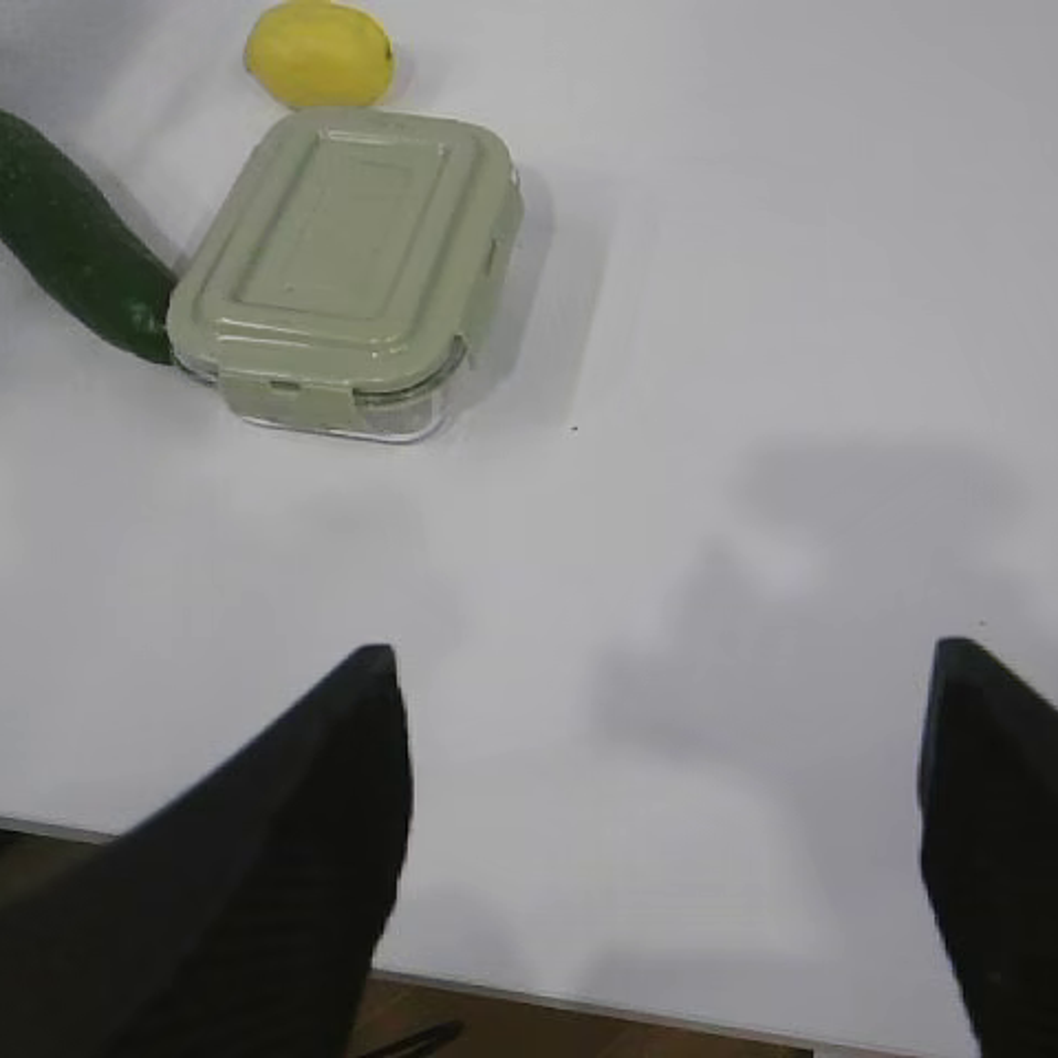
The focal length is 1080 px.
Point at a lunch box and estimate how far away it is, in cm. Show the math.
Pixel: (355, 265)
Edge pixels: (227, 197), (481, 338)
Span in pixels = sqrt((481 - 227)^2 + (338 - 197)^2) = 291 px
Actual span: about 10.9 cm
Distance from the camera = focal length * actual span / span in pixels = 1080 * 10.9 / 291 = 40.5 cm
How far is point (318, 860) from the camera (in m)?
0.091
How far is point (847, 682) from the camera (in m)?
0.356
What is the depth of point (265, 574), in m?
0.373
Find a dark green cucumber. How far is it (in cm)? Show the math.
Pixel: (60, 234)
Edge pixels: (28, 270), (107, 200)
Span in pixels = sqrt((107 - 28)^2 + (270 - 200)^2) = 106 px
Actual span: about 4.0 cm
Distance from the camera = focal length * actual span / span in pixels = 1080 * 4.0 / 106 = 40.8 cm
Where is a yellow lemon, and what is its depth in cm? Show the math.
Pixel: (320, 56)
Edge pixels: (245, 54), (393, 54)
Span in pixels = 393 - 245 = 148 px
Actual span: about 6.4 cm
Distance from the camera = focal length * actual span / span in pixels = 1080 * 6.4 / 148 = 46.7 cm
